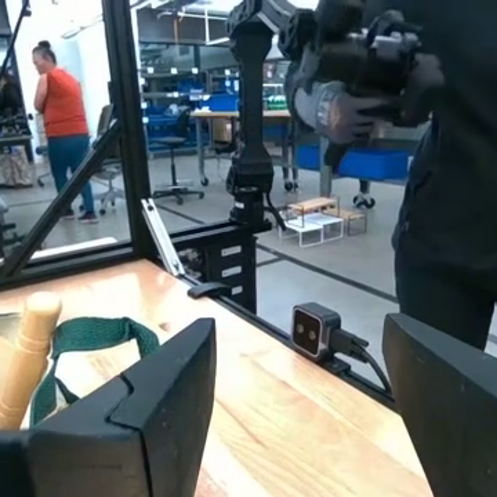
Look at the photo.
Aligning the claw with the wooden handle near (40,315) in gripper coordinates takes 4.5 inches left and 1.9 inches down.
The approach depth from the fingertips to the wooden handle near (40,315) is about 3.8 inches.
